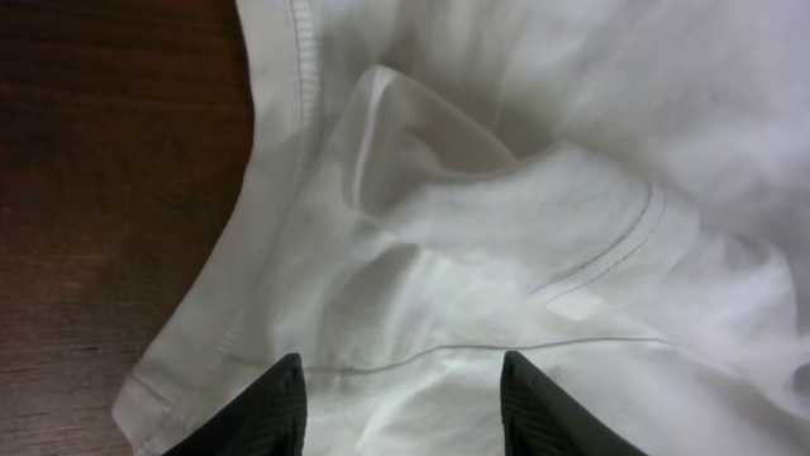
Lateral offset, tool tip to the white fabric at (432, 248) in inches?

0.4 inches right

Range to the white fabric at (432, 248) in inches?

5.6 inches

